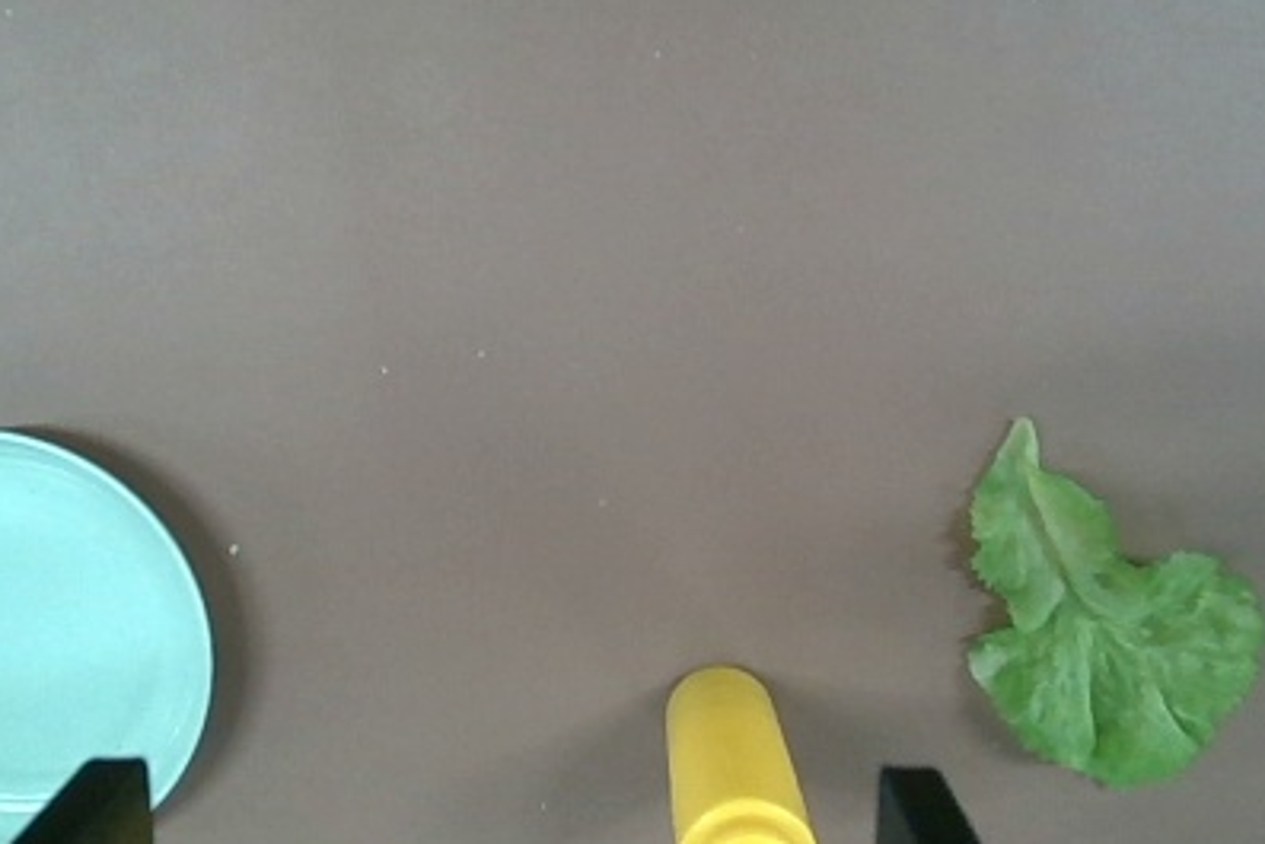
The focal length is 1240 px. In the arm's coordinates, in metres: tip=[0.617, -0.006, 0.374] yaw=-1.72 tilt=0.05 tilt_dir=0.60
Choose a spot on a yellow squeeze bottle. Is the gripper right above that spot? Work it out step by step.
Yellow squeeze bottle: at (737, 804)
Spot straight below the gripper: (602, 413)
Offset right in the image ≈ 0.048 m
Offset up in the image ≈ -0.117 m
Image right, in the arm's axes = (cos(yaw), sin(yaw)) = (cos(-1.72), sin(-1.72)) = (-0.149, -0.989)
Image up, in the arm's axes = (-sin(yaw), cos(yaw)) = (0.989, -0.149)
Move = offset right × image right + offset up × image up = 0.048 × (-0.149, -0.989) + (-0.117) × (0.989, -0.149) = (-0.123, -0.030) m
New position = tip + move = (0.617, -0.006) + (-0.123, -0.030) = (0.494, -0.036) m
Length of the move = √((-0.123)² + (-0.030)²) = 0.127 m
Lined up (within 0.02 m)? 0.127 ≥ 0.02, so no
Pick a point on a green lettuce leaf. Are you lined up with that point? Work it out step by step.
Green lettuce leaf: at (1120, 660)
Spot straight below the gripper: (602, 413)
Offset right in the image ≈ 0.224 m
Offset up in the image ≈ -0.111 m
Image right, in the arm's axes = (cos(yaw), sin(yaw)) = (cos(-1.72), sin(-1.72)) = (-0.149, -0.989)
Image up, in the arm's axes = (-sin(yaw), cos(yaw)) = (0.989, -0.149)
Move = offset right × image right + offset up × image up = 0.224 × (-0.149, -0.989) + (-0.111) × (0.989, -0.149) = (-0.143, -0.205) m
New position = tip + move = (0.617, -0.006) + (-0.143, -0.205) = (0.474, -0.211) m
Length of the move = √((-0.143)² + (-0.205)²) = 0.250 m
Lined up (within 0.02 m)? 0.250 ≥ 0.02, so no
